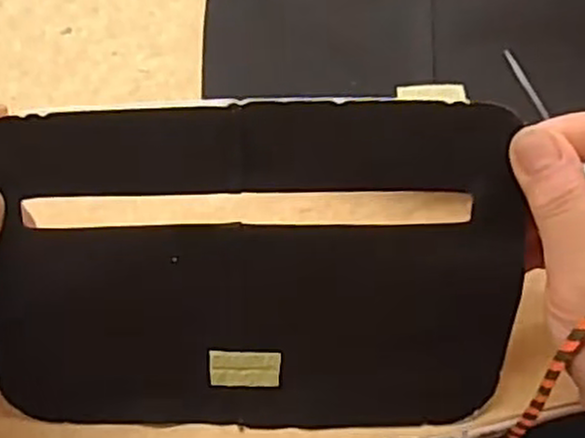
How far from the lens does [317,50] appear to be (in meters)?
0.33

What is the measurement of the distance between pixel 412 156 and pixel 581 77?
11.1cm

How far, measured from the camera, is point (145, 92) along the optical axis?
333 millimetres

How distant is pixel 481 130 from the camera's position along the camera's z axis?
0.26 m

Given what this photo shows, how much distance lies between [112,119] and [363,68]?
123 mm

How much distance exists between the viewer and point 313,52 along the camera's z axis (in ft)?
1.08

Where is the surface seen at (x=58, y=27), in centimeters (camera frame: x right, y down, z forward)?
(-10.9, -8.8, 33.9)

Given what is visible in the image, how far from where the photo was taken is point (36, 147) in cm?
24.8

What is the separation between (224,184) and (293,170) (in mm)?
24

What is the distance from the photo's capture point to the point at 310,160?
10.08 inches

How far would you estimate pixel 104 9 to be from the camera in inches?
13.46

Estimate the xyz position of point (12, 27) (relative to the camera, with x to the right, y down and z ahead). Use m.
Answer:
(-0.131, -0.088, 0.338)

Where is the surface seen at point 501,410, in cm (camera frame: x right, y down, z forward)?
(8.1, 7.7, 29.7)

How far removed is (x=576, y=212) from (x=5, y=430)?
0.752 feet

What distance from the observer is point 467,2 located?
33.1 centimetres

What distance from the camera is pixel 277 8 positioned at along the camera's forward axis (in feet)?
1.10
